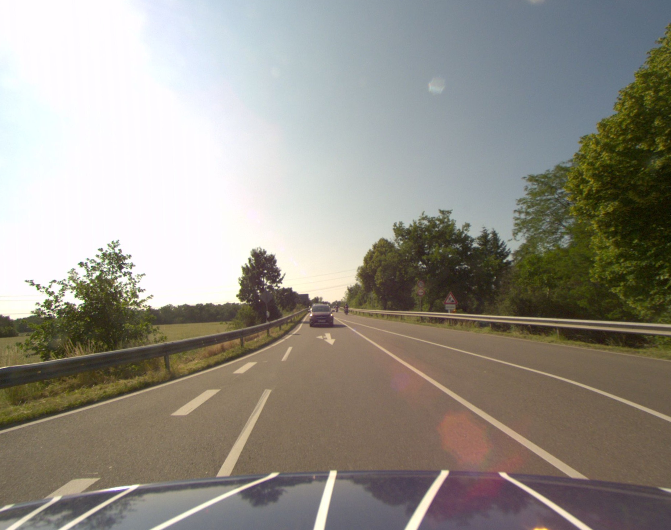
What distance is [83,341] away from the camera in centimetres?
1130

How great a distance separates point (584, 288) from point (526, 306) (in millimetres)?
7251

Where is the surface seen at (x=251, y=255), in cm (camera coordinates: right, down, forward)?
(-837, -77, 3302)

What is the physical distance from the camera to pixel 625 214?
31.7 ft

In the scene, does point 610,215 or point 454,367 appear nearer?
point 454,367

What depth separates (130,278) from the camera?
36.3 ft

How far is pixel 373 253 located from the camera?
4453cm

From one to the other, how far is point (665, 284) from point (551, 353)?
632 cm

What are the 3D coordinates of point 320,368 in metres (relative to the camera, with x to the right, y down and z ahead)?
(-0.41, 2.68, 8.25)

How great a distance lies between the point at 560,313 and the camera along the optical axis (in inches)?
964

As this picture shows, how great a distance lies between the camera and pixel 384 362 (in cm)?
883

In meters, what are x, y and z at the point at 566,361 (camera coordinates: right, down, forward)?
(5.98, 2.52, 8.33)

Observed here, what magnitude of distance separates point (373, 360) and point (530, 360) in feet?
13.8

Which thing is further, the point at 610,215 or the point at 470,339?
the point at 470,339

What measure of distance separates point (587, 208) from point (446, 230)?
59.1ft

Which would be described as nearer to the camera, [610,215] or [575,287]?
[610,215]

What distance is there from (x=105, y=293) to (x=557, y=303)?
28022 millimetres

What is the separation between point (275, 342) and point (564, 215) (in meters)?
33.1

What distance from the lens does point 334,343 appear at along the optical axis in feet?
43.6

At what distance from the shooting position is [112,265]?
11241 millimetres

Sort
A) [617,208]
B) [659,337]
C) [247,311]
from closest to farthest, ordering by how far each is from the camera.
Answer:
[659,337], [617,208], [247,311]

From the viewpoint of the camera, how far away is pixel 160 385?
691 cm

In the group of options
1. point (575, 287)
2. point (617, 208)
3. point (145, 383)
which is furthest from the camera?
point (575, 287)
